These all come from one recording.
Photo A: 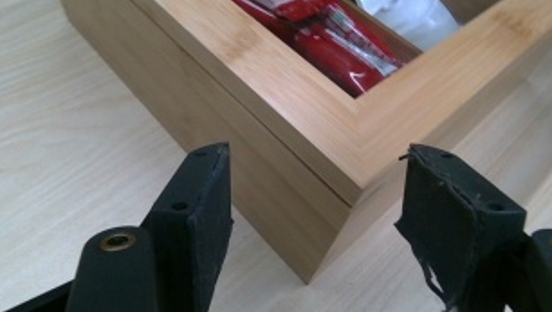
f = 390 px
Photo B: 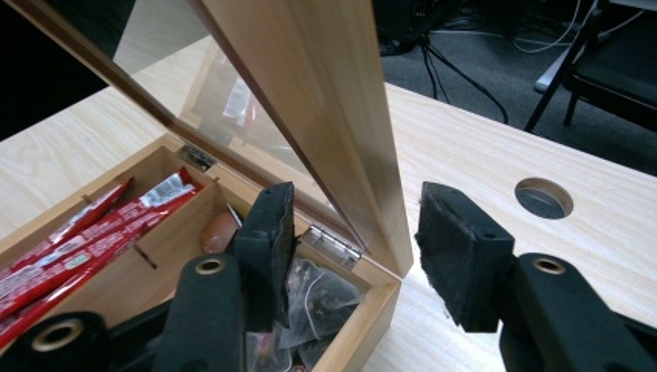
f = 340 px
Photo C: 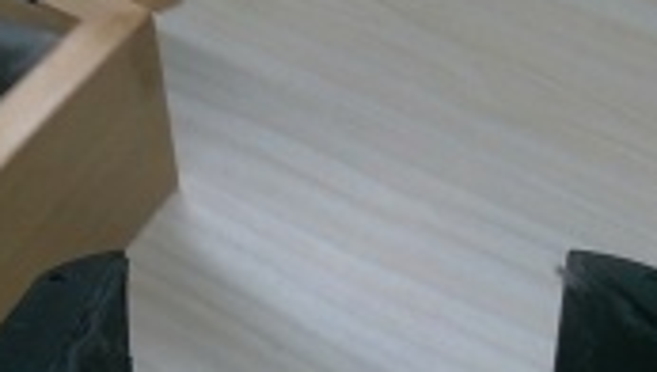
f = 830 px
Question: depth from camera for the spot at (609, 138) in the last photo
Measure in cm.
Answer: 28.8 centimetres.

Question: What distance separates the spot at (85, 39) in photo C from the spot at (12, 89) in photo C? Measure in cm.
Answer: 2.2 centimetres.

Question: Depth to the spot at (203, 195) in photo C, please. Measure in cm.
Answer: 26.4 centimetres.

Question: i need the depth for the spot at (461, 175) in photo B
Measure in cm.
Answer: 33.8 centimetres.

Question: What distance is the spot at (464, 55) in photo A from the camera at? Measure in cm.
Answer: 14.4 centimetres.

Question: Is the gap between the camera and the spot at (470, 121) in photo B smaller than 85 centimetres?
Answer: Yes.

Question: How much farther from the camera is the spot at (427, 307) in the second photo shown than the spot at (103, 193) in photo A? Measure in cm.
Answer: 6.2 centimetres.

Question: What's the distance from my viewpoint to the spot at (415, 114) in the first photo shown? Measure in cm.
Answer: 12.5 centimetres.

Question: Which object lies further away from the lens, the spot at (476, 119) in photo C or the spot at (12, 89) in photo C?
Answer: The spot at (476, 119) in photo C.

